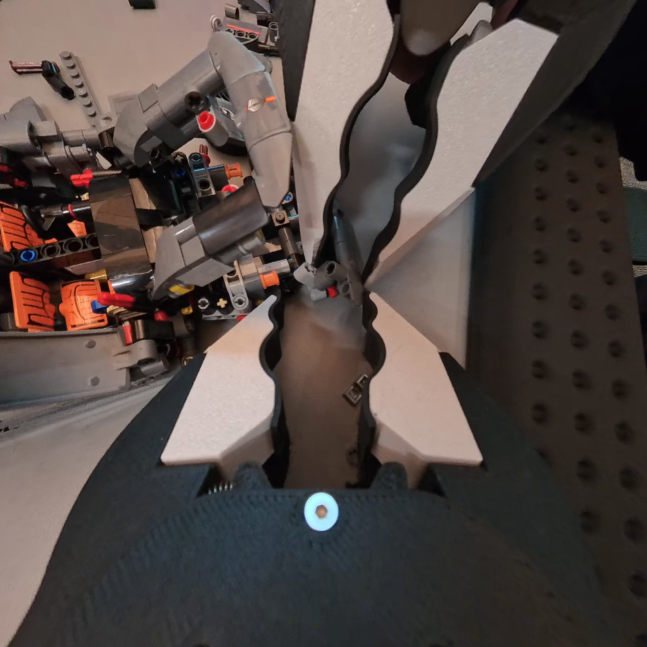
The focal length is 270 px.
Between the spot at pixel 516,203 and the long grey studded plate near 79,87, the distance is 27.9 cm.
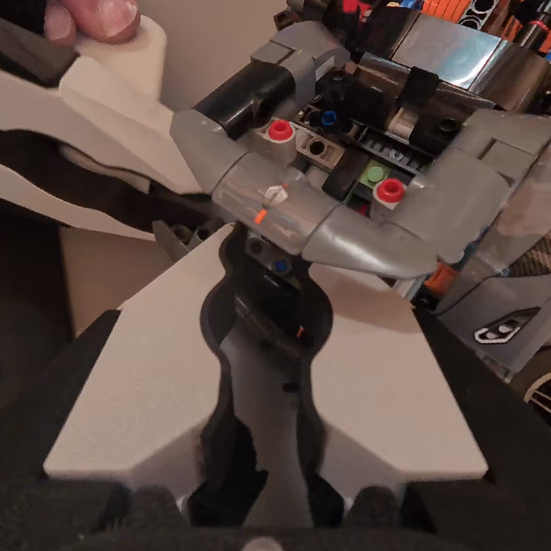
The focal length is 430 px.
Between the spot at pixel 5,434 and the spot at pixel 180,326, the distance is 3.5 cm.
